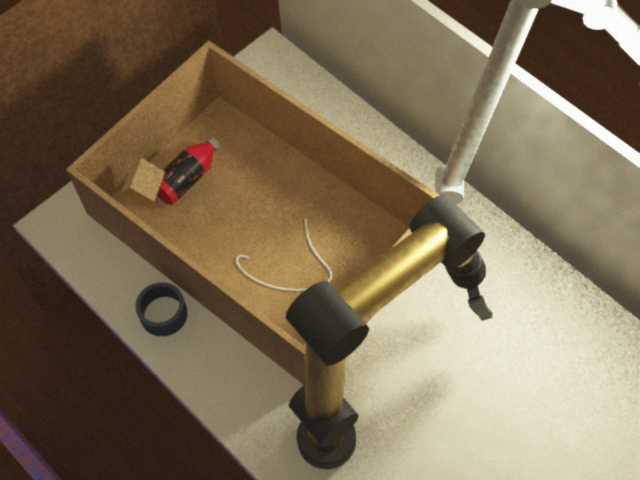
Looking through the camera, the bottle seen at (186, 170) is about 210 cm away.
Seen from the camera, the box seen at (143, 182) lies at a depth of 203 cm.
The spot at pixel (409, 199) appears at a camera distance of 200 cm.
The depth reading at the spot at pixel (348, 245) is 207 cm.
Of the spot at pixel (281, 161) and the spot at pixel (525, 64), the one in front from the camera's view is the spot at pixel (281, 161).
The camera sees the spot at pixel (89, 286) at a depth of 206 cm.
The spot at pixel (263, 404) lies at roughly 192 cm from the camera.
